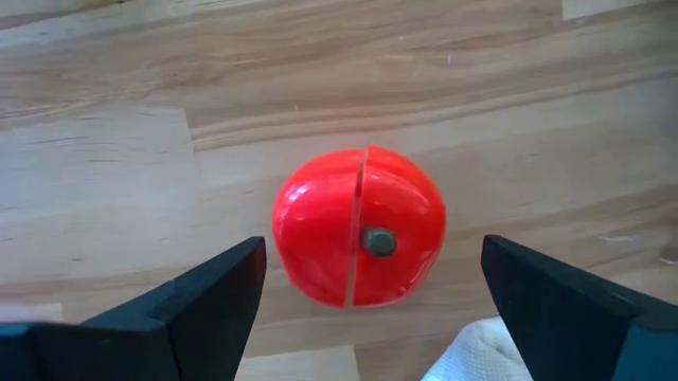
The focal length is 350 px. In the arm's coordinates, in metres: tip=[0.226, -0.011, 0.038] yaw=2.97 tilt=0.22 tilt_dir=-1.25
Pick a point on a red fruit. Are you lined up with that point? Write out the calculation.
Red fruit: pixel (358, 229)
Going straight down, the gripper lands at: (376, 250)
Offset right in the picture ≈ -0.005 m
Offset up in the picture ≈ 0.007 m
Picture right, in the arm's axes = (cos(yaw), sin(yaw)) = (cos(2.97), sin(2.97)) = (-0.985, 0.171)
Picture up, in the arm's axes = (-sin(yaw), cos(yaw)) = (-0.171, -0.985)
Move = offset right × picture right + offset up × picture up = -0.005 × (-0.985, 0.171) + 0.007 × (-0.171, -0.985) = (0.004, -0.008) m
New position = tip + move = (0.226, -0.011) + (0.004, -0.008) = (0.230, -0.019) m
Length of the move = √(0.004² + (-0.008)²) = 0.009 m
Lined up (within 0.02 m)? 0.009 < 0.02, so yes
